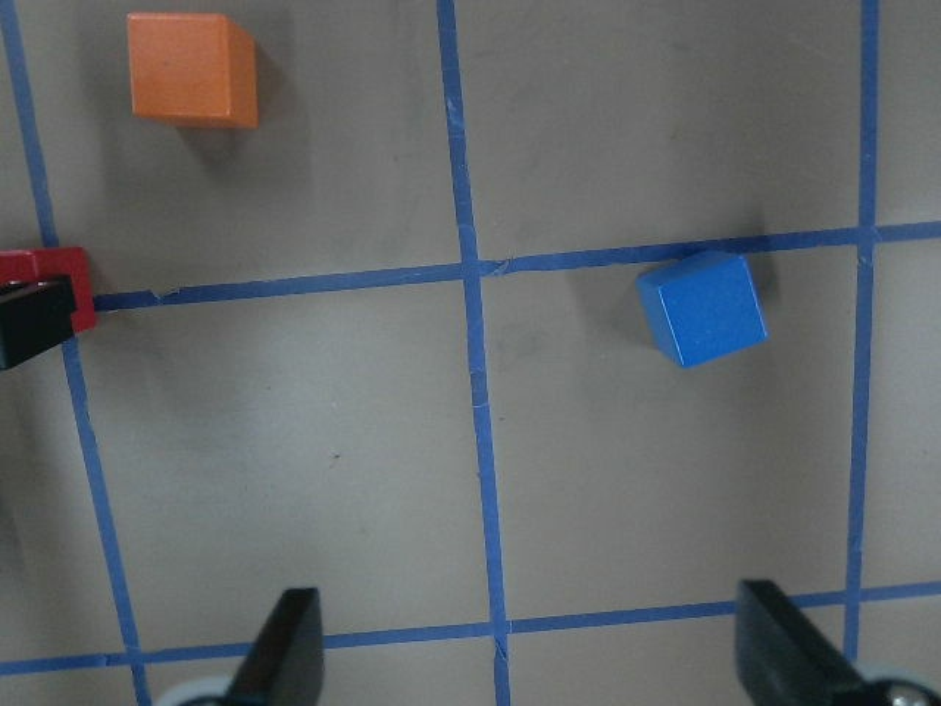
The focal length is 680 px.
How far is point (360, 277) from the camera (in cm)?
40.6
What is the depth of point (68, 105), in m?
0.383
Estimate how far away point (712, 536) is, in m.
0.444
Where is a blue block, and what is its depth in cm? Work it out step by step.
Location: (700, 300)
Opposite edges: (686, 259), (719, 357)
Apparent size = √((719 - 686)² + (357 - 259)²) = 103 px
Actual size ≈ 5.9 cm
Distance = focal length × actual size / apparent size = 680 × 5.9 / 103 = 39.0 cm
